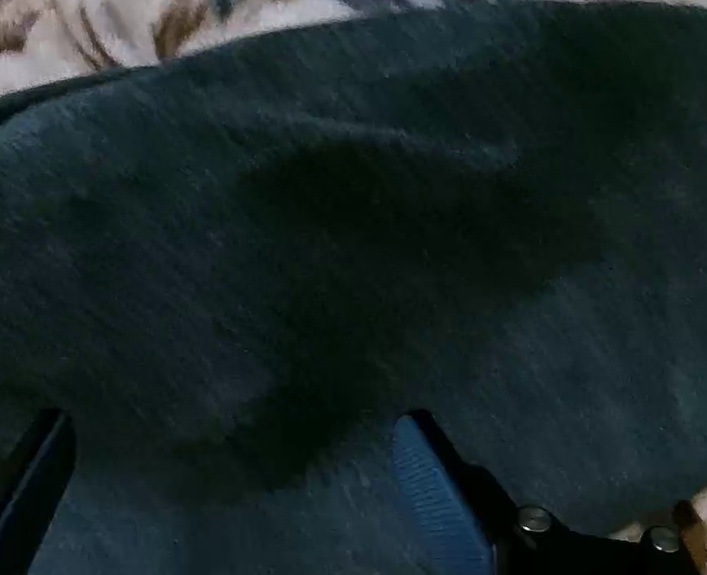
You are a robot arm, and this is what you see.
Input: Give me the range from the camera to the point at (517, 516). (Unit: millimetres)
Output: 81mm
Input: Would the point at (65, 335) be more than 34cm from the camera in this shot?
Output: No
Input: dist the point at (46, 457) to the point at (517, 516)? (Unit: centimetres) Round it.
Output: 9cm
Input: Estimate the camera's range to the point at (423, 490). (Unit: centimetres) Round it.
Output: 10cm
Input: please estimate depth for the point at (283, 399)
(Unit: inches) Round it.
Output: 6in
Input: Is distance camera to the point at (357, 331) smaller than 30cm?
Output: Yes
